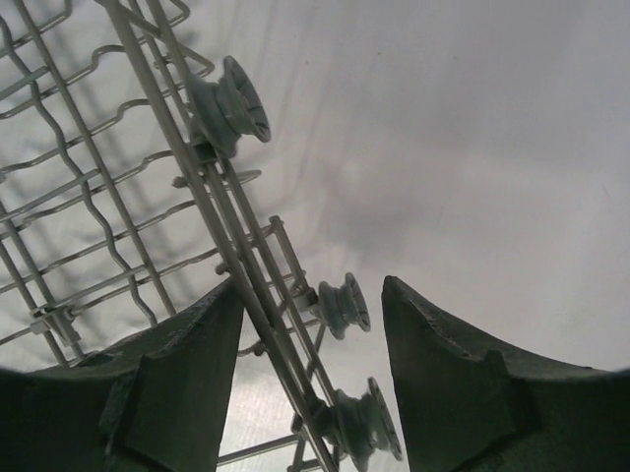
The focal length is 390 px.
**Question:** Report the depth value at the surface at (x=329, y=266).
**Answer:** approx. 217 millimeters

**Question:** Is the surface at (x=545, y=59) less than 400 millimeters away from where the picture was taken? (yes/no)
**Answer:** yes

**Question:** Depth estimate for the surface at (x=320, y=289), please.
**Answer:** approx. 179 millimeters

